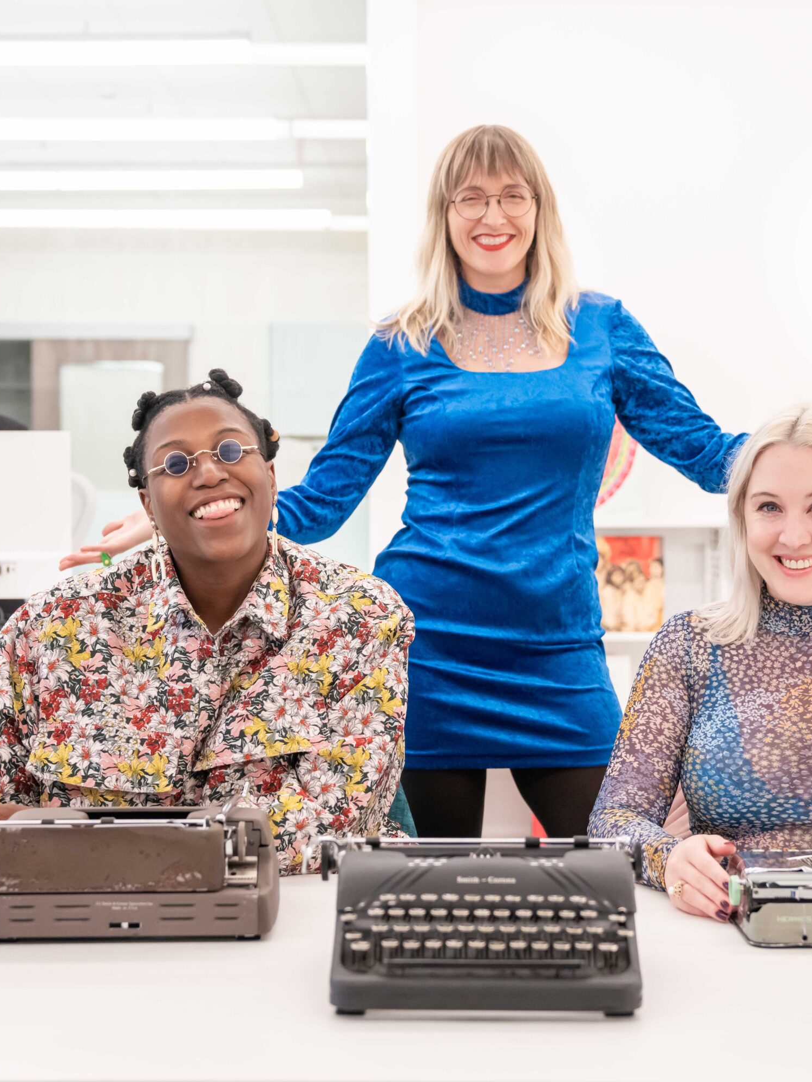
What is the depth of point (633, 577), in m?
4.250
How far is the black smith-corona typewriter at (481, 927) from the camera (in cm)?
111.6
